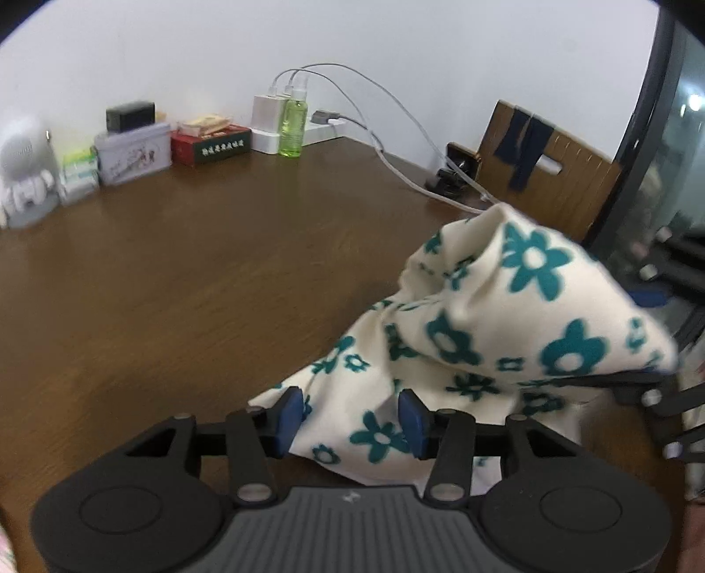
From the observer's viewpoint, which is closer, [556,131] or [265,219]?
[265,219]

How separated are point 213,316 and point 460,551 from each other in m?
0.183

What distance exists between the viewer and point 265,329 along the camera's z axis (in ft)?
0.622

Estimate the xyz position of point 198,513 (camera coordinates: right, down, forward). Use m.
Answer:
(-0.029, 0.038, 0.049)

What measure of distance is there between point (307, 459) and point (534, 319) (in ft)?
0.395

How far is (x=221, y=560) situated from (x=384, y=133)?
881 mm

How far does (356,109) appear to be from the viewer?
0.641 meters

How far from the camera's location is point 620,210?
0.843 meters

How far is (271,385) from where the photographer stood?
0.162 m

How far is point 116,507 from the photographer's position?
0.145 feet

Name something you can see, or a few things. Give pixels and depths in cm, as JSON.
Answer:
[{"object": "brown table", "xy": [176, 287], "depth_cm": 20.2}, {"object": "green bottle", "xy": [293, 128], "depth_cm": 41.4}, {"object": "red box", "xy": [212, 148], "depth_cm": 37.3}, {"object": "white power strip", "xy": [265, 141], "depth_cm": 42.3}, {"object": "tin box", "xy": [132, 154], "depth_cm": 30.8}]

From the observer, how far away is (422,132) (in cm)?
86.5

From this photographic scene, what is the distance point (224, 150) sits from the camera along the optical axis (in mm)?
391

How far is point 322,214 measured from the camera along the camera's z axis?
31.0 centimetres

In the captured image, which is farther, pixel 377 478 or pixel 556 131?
pixel 556 131

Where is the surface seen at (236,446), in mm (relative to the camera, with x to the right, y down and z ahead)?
(-29, 33, 74)

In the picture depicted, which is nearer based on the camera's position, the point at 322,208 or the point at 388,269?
the point at 388,269

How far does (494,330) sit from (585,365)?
0.151 feet
